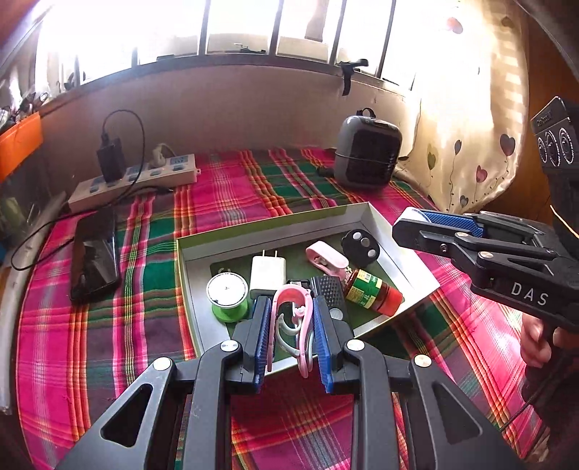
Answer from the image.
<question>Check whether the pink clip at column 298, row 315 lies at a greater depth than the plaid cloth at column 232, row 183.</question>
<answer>No</answer>
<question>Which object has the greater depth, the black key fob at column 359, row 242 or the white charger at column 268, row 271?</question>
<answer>black key fob</answer>
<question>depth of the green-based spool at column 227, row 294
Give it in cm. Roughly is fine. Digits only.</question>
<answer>17</answer>
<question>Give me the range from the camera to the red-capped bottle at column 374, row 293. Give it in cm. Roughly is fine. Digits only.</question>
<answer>19</answer>
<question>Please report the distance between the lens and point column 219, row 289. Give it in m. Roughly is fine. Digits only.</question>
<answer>0.17</answer>
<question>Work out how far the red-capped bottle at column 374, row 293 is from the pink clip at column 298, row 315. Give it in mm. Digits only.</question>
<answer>111</answer>
